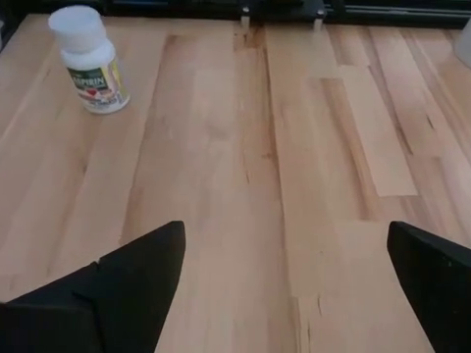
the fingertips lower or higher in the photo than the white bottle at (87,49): lower
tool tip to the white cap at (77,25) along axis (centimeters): 21.1
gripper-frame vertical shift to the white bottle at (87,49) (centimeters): up 6.5
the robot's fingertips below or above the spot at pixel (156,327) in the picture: above
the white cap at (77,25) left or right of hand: left
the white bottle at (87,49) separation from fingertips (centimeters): 28.0
